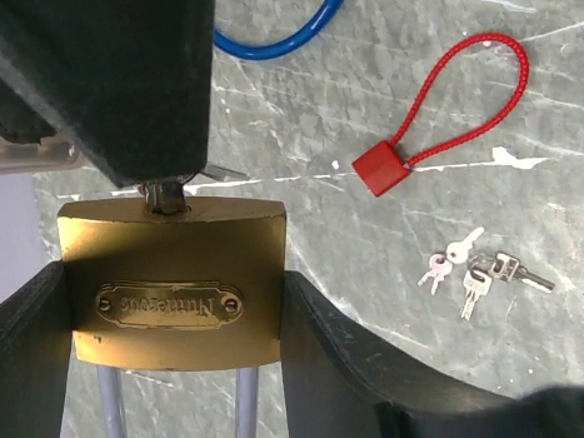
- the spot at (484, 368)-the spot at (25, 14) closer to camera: The spot at (25, 14).
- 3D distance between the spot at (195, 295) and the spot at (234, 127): 39.4 cm.
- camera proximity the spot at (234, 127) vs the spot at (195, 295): The spot at (195, 295).
